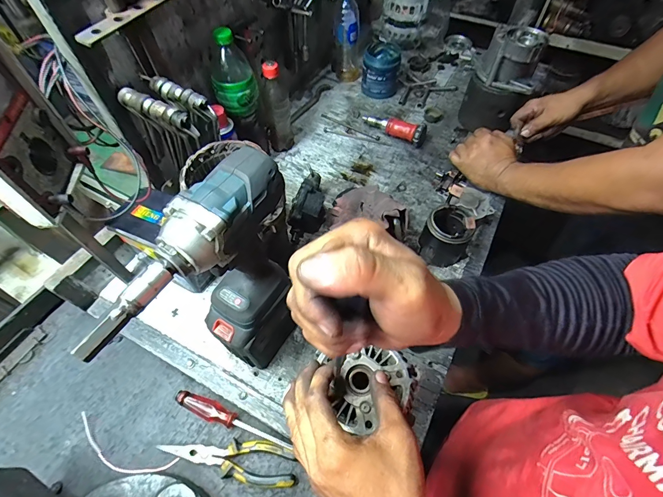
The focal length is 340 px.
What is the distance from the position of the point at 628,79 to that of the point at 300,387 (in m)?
0.906

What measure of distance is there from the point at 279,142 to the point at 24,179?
1.624 feet

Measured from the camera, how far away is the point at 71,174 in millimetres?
424

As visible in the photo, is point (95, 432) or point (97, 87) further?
point (95, 432)

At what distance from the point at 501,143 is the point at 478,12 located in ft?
4.616

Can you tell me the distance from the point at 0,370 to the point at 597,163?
3.248 ft

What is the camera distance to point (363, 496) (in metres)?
0.261

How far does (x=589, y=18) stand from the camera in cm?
132.3

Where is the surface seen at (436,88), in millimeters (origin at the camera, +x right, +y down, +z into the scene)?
(285, -437, 936)

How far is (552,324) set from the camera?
0.896 ft

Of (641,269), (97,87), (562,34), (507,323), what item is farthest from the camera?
(562,34)

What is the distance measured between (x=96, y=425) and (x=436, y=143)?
0.852 metres

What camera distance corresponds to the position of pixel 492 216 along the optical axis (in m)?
0.690

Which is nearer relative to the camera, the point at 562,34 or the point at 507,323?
the point at 507,323

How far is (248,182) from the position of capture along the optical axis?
0.981ft

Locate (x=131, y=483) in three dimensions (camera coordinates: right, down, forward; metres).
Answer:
(-0.264, 0.310, 0.453)

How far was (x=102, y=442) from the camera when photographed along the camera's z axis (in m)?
0.509

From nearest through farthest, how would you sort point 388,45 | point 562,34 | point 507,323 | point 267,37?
point 507,323, point 267,37, point 388,45, point 562,34

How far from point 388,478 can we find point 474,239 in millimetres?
509

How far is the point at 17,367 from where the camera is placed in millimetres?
571

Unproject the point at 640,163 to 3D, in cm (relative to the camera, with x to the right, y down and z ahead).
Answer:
(41.2, -11.3, 45.7)

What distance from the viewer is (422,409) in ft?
1.652

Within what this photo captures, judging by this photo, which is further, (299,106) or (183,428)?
(299,106)
